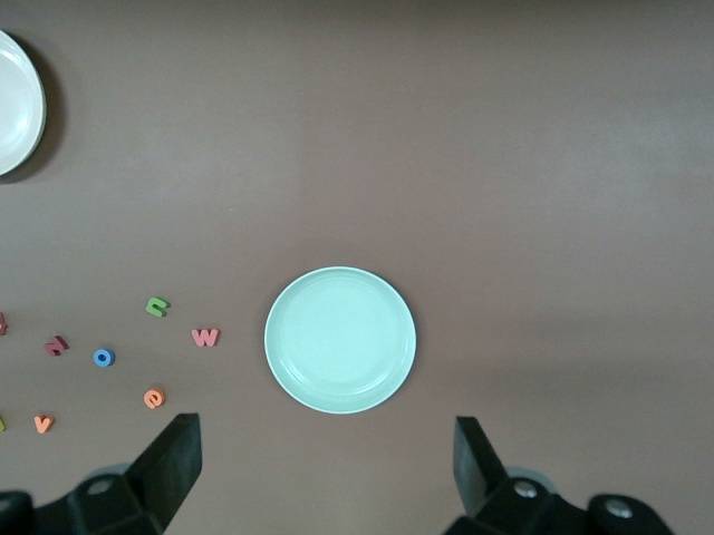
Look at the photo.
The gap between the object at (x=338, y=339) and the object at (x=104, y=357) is 22.3 cm.
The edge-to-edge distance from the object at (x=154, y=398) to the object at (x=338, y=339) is 16.7 cm.
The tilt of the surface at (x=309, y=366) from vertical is 87 deg.
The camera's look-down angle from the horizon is 83 deg.
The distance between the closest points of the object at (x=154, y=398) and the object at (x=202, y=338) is 8.9 cm.
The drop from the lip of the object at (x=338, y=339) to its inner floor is 1.8 cm.
